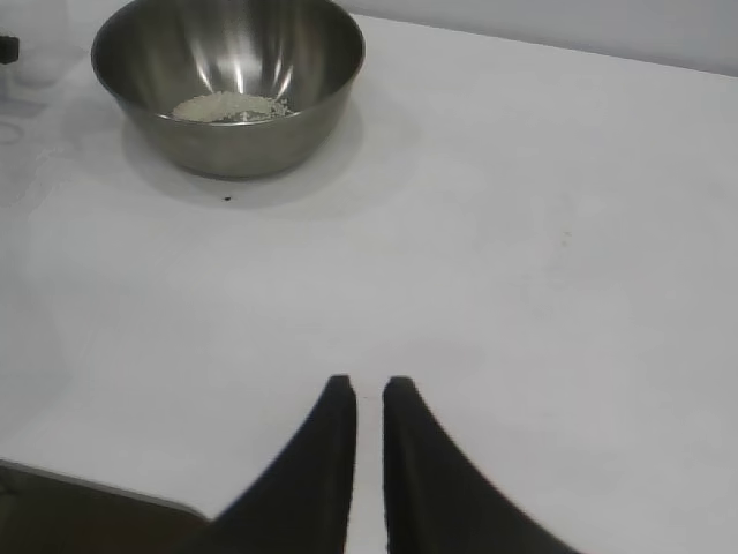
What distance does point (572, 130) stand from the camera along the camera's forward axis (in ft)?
1.836

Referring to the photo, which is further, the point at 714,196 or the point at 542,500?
the point at 714,196

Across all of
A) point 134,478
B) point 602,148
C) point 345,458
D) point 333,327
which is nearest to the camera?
point 345,458

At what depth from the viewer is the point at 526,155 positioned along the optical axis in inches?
20.96

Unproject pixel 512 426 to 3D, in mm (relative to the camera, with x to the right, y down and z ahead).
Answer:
(85, 98, 360)

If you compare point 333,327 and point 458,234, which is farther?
point 458,234

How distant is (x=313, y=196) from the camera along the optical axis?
1.583 feet

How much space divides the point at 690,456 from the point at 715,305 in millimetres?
128

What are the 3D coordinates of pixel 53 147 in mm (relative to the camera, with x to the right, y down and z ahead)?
(-269, -99, 503)

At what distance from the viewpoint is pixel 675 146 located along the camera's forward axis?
1.816ft

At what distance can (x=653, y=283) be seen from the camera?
441mm

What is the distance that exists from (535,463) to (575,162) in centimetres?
29.0

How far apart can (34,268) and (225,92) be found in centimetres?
23.9

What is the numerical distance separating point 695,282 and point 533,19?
388mm

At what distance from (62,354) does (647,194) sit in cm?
46.2

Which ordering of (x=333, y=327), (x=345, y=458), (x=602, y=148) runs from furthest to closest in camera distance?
(x=602, y=148) > (x=333, y=327) > (x=345, y=458)

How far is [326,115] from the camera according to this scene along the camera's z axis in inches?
17.87

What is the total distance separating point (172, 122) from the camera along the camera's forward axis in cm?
41.1

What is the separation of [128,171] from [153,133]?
0.213 ft

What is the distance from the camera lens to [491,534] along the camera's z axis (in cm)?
6.9

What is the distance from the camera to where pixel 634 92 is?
0.609 metres

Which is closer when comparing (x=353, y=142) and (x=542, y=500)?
(x=542, y=500)

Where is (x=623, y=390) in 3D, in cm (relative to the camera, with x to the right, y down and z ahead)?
(16.0, 8.1, 38.0)
